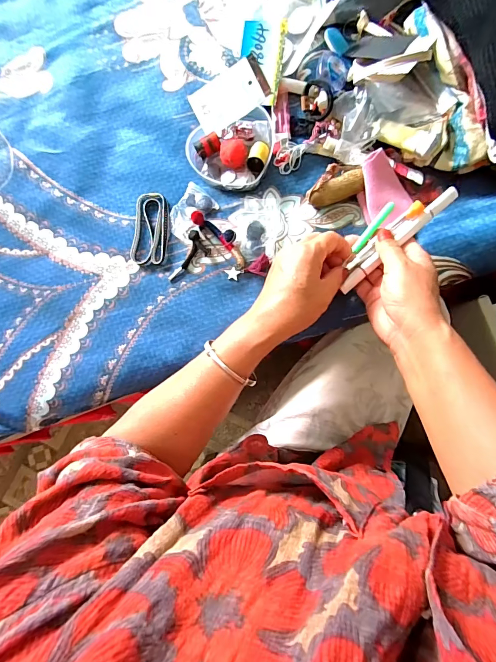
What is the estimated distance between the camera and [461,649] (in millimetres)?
145

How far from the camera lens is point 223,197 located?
1.369 feet

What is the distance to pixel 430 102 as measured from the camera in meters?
0.373

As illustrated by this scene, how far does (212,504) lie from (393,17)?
55.4cm

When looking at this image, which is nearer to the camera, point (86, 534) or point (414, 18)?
point (86, 534)

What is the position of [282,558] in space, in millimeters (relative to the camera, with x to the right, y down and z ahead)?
(19, 128, 192)

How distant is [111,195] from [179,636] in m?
0.436

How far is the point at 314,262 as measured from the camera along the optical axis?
0.316 metres

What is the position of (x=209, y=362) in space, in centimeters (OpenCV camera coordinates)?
(-3.6, 3.0, 32.4)

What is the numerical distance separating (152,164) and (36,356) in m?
0.277

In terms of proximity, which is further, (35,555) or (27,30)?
(27,30)

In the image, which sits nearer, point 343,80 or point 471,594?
point 471,594

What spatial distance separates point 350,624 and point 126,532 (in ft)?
0.443

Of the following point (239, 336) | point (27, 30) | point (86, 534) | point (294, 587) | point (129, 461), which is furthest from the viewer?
point (27, 30)

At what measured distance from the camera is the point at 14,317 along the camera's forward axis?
0.432 metres

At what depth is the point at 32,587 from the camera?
0.168 metres

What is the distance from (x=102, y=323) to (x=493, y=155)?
465 millimetres

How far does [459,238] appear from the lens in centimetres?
37.3

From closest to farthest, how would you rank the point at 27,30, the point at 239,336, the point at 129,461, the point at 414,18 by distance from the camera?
the point at 129,461
the point at 239,336
the point at 414,18
the point at 27,30

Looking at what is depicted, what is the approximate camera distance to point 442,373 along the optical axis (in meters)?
0.280

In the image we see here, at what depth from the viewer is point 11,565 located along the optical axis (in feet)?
0.565

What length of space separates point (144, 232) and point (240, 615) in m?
0.380

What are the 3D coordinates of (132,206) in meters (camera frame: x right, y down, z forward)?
(-0.143, -0.155, 0.424)
